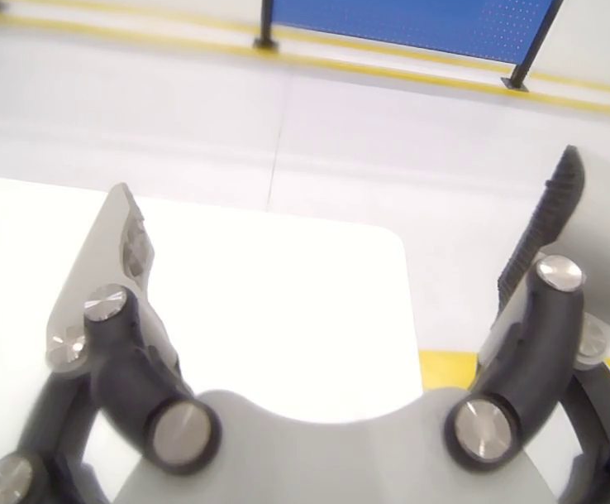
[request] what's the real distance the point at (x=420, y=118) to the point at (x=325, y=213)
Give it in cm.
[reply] 73.2 centimetres.
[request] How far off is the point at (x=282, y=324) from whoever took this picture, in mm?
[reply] 409 millimetres.
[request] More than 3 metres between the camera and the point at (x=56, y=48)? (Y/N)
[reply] N.
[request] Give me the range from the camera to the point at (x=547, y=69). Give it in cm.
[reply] 194.6 centimetres.
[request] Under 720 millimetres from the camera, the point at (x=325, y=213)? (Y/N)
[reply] N.
